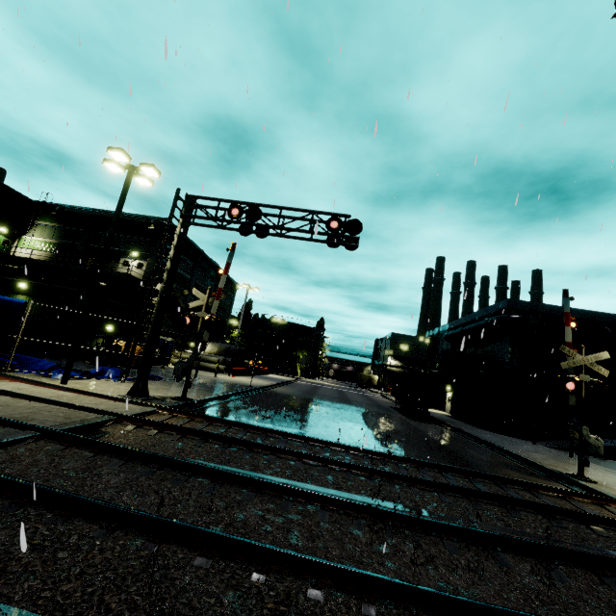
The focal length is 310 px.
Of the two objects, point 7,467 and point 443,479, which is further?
point 443,479

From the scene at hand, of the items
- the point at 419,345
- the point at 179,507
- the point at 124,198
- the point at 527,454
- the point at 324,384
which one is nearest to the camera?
the point at 179,507

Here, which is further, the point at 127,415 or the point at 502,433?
the point at 502,433

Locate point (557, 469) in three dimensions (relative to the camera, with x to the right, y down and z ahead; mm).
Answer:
(10656, 6878, 13141)

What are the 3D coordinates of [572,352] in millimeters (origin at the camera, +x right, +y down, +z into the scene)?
(10843, 1837, 12641)

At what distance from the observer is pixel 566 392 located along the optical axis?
12250mm

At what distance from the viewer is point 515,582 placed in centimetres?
449

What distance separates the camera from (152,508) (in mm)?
4660

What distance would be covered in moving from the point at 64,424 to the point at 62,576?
205 inches

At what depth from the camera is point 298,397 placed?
26.9 meters

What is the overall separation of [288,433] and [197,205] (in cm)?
1070

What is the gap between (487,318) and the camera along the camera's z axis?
27.1 m

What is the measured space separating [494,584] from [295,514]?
119 inches

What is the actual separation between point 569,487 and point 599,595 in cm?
872

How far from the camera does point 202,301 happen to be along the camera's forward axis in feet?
47.5

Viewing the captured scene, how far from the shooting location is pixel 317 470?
7.84 metres

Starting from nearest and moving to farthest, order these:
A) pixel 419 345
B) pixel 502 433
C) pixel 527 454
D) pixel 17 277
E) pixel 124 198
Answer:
pixel 124 198
pixel 527 454
pixel 502 433
pixel 17 277
pixel 419 345

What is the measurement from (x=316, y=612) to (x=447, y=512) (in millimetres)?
4884

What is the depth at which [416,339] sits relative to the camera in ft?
258

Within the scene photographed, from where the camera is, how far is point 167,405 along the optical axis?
11.7m

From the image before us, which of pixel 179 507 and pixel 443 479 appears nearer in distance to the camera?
pixel 179 507

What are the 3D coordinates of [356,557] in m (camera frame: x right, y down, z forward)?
(0.69, 3.56, 4.39)

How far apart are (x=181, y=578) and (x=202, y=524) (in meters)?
1.14
